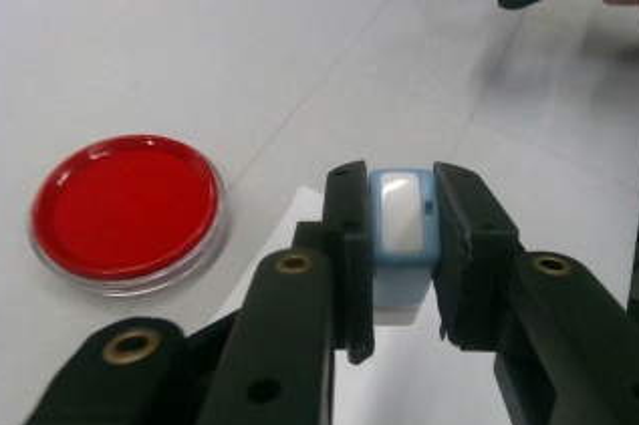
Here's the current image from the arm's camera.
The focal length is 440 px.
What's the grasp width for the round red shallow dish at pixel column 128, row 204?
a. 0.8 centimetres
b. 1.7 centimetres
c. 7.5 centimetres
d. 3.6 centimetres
c
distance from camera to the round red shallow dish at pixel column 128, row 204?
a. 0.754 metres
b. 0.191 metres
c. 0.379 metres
b
